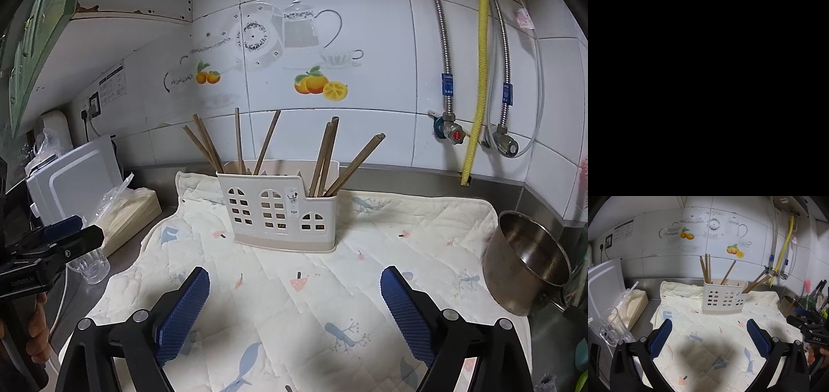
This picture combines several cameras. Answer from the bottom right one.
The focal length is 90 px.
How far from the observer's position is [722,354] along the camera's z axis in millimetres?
231

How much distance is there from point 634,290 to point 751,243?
65.0 centimetres

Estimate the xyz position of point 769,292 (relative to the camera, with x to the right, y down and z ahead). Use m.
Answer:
(0.403, -0.005, 0.531)

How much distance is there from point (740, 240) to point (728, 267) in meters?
0.16

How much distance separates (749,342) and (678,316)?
28.9cm

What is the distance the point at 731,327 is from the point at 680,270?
0.35 metres

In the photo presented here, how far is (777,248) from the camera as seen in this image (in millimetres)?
415

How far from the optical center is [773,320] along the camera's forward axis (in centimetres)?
37.6

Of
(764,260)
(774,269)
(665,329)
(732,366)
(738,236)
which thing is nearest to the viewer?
(665,329)

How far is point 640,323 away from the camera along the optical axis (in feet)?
0.94

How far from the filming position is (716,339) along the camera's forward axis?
282 millimetres

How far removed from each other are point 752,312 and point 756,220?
50.2 cm

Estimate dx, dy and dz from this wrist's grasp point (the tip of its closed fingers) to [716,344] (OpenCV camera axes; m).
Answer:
(0.021, 0.128, 0.134)

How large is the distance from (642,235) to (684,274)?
0.31 m

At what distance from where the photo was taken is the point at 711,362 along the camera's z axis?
20.6 centimetres

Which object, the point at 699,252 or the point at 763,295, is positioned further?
the point at 763,295

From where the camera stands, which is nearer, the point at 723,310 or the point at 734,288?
the point at 734,288

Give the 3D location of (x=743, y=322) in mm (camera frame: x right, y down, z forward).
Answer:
(146, 123, 363)

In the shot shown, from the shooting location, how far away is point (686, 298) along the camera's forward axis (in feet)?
1.45

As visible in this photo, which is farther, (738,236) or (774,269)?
(774,269)

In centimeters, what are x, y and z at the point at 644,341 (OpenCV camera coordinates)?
(-5.8, 4.3, 6.0)

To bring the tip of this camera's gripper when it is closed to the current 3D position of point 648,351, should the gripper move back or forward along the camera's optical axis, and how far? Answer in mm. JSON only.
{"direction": "back", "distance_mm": 76}

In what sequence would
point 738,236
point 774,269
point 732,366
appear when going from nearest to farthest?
point 732,366
point 738,236
point 774,269

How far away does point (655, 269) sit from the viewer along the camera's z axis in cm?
40.2

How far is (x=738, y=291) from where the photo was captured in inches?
13.82

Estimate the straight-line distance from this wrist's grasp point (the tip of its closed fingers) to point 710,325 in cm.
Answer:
22.4

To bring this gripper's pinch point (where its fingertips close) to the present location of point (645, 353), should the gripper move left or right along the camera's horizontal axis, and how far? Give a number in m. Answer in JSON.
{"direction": "left", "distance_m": 0.048}
